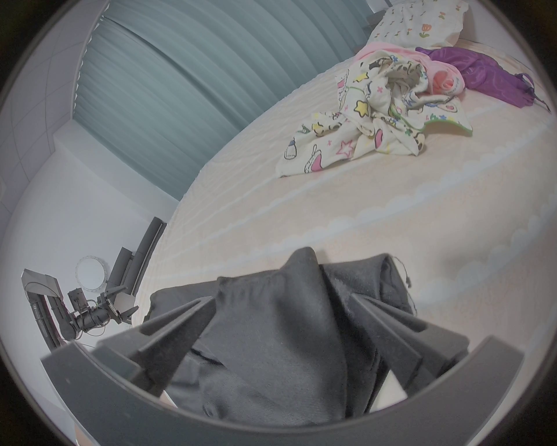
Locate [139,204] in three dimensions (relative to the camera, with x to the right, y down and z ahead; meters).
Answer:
(-2.121, -0.285, 1.789)

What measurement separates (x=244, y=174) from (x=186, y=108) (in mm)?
1526

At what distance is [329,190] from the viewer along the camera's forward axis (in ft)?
0.559

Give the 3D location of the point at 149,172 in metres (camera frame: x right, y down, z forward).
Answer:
(-1.937, -0.768, 1.764)

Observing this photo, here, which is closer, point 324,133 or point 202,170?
point 324,133

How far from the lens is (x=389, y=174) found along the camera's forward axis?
0.424 feet

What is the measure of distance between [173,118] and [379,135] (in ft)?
6.399

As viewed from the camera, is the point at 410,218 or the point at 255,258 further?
the point at 255,258

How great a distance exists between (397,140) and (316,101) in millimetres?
395

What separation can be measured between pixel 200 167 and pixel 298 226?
205.9 centimetres

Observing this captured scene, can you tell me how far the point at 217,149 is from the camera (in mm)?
1563

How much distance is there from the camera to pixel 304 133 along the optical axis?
0.693 ft

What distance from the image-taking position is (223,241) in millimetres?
270

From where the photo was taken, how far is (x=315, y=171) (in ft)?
0.667

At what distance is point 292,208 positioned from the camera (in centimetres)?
19.5

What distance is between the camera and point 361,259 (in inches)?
4.37

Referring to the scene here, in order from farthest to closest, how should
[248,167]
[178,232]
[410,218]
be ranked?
[178,232] > [248,167] > [410,218]

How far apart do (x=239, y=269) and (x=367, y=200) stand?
179mm

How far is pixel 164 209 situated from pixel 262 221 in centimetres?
263.2

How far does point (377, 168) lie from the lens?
0.141 metres

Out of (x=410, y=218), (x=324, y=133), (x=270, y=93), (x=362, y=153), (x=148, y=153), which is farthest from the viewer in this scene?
(x=148, y=153)

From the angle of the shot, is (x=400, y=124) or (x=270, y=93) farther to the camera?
(x=270, y=93)

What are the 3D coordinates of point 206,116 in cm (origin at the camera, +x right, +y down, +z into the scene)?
(-72.2, -107.8, 123.4)
